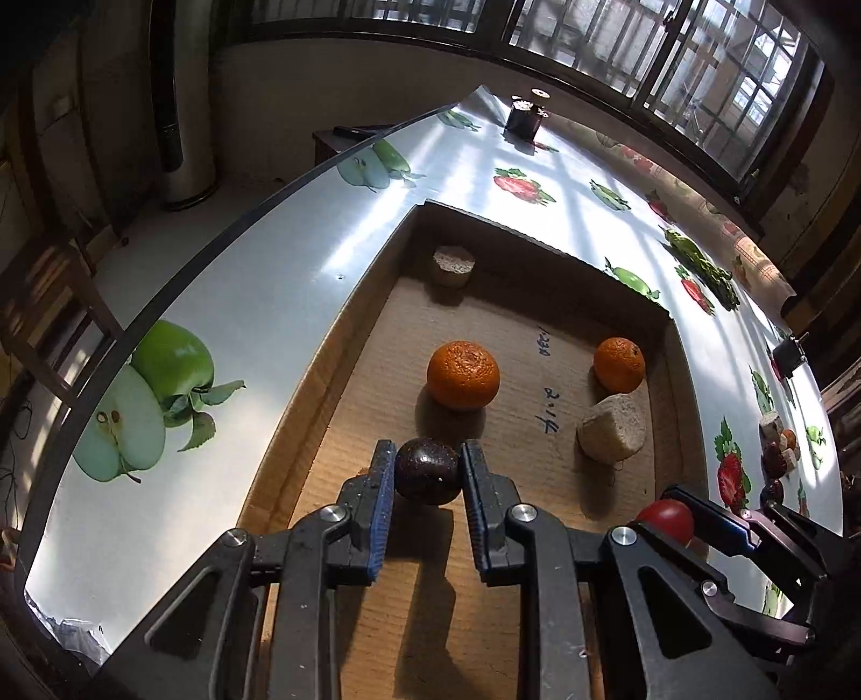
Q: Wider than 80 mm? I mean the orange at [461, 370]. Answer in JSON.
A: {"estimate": false}
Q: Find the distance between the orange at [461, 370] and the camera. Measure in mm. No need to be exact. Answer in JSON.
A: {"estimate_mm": 142}
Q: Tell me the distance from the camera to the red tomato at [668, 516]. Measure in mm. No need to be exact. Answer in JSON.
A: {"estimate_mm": 103}
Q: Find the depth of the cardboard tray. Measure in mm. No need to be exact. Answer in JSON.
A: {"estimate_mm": 101}
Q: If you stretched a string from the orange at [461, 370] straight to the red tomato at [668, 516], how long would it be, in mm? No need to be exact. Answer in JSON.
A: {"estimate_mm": 115}
